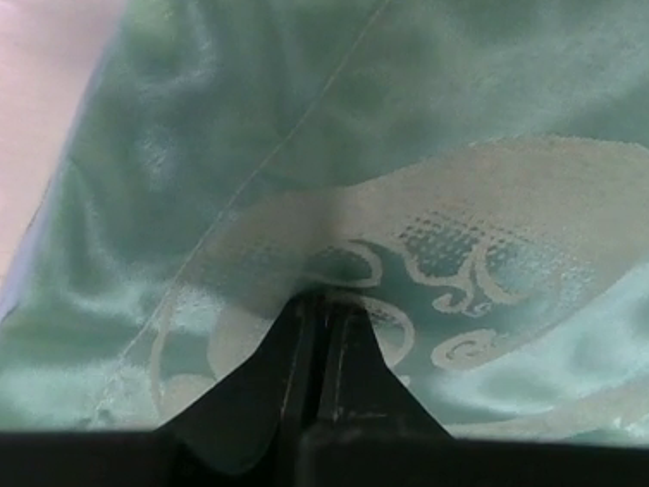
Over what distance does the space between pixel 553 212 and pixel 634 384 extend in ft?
0.274

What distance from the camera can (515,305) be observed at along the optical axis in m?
0.149

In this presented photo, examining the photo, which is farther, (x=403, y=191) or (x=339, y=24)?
(x=403, y=191)

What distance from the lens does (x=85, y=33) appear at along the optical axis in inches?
3.75

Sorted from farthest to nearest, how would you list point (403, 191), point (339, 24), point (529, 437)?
1. point (529, 437)
2. point (403, 191)
3. point (339, 24)

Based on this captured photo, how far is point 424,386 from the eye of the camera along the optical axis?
16.8 cm

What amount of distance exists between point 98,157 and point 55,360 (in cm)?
5.3

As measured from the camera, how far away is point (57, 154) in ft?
0.360

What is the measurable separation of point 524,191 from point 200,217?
5.9 centimetres

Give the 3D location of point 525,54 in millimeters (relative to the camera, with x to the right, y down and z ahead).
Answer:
(32, -30, 104)

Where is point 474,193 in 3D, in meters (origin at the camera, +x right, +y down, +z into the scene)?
(0.028, -0.009, 0.124)

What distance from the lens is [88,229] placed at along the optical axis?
118 mm

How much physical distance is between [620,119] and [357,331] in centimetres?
6.0

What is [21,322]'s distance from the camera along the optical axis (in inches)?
5.21

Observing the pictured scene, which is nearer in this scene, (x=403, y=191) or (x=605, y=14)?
(x=605, y=14)

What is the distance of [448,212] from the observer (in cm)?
12.6

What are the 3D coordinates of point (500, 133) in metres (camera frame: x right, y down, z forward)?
(0.030, -0.019, 0.115)

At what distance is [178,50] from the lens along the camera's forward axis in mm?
97

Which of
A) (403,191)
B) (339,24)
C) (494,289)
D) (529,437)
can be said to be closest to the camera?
(339,24)

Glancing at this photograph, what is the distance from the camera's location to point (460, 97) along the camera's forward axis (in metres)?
0.109

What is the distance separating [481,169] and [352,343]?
0.038 metres
